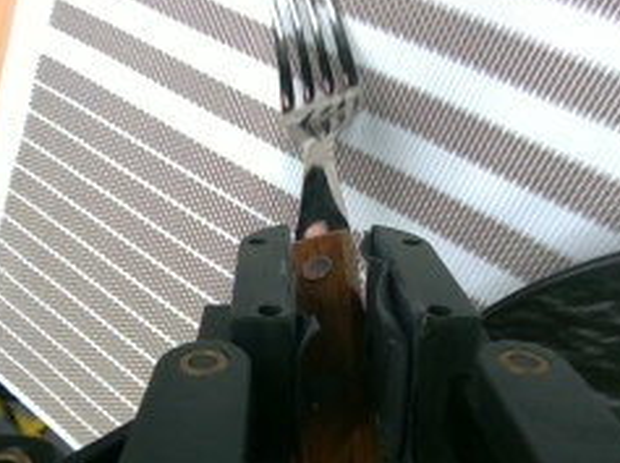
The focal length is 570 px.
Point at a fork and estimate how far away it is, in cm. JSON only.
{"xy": [323, 103], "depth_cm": 16.4}
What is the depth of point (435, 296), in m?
0.087
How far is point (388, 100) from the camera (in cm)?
17.2
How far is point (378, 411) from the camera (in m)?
0.090
